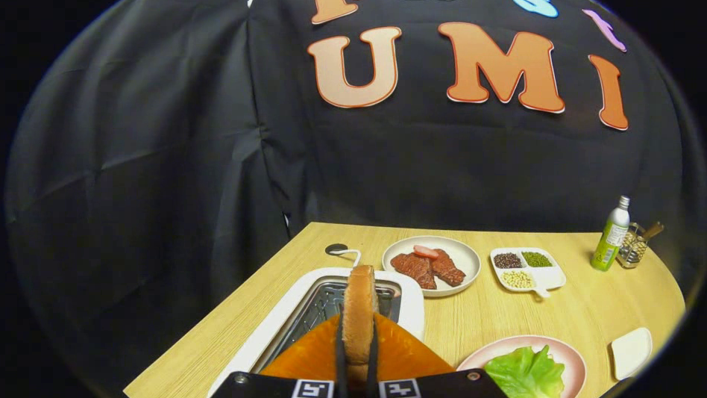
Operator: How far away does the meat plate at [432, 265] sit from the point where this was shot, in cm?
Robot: About 44.3 centimetres
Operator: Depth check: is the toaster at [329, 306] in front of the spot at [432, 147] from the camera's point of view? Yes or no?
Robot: Yes
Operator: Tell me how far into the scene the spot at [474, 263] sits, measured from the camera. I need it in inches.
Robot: About 17.4 inches
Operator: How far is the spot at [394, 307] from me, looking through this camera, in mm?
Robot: About 181 millimetres
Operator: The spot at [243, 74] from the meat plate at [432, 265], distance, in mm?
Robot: About 920 millimetres
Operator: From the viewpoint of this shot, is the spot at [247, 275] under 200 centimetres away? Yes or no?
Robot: Yes
